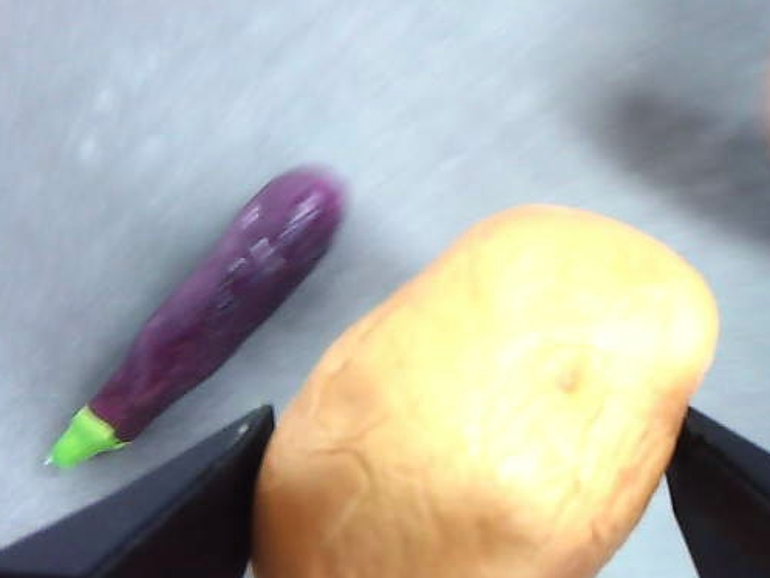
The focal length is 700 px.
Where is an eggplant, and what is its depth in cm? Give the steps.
Pixel: (282, 232)
Edge pixels: (94, 455), (332, 174)
Apparent size = sqrt((332 - 94)^2 + (455 - 174)^2) = 368 px
Actual size ≈ 16.0 cm
Depth = focal length * actual size / apparent size = 700 * 16.0 / 368 = 30.4 cm
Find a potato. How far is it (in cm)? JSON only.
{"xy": [472, 452], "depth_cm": 8.8}
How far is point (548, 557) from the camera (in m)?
0.09
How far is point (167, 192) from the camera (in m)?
0.36
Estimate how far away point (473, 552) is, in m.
0.09
